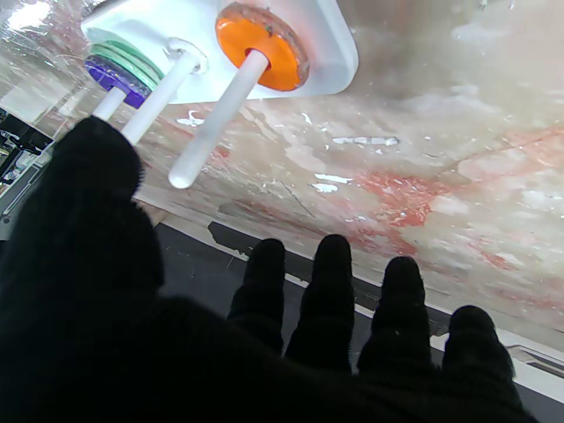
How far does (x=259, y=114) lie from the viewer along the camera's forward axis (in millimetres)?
255

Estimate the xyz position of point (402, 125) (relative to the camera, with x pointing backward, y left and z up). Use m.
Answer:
(-0.191, -0.074, 0.053)

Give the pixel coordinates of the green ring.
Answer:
(131, 51)

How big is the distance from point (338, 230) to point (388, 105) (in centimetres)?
27.6

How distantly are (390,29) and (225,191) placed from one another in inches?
15.44

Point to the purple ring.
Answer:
[111,76]

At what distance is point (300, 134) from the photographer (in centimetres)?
25.6

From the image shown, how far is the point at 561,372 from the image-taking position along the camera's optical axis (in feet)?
1.351

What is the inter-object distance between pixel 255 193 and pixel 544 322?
0.443 metres

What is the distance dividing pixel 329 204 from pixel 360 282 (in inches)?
10.32

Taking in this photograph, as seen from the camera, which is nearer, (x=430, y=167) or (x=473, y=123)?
(x=473, y=123)

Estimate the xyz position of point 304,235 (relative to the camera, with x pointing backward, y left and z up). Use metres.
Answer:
(-0.542, -0.039, -0.040)

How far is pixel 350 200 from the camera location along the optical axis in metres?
0.329

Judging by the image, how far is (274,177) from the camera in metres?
0.366

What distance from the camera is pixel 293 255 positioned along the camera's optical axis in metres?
0.667

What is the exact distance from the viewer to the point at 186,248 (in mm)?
785

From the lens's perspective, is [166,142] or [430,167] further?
[166,142]

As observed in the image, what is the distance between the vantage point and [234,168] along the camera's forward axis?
0.398 metres
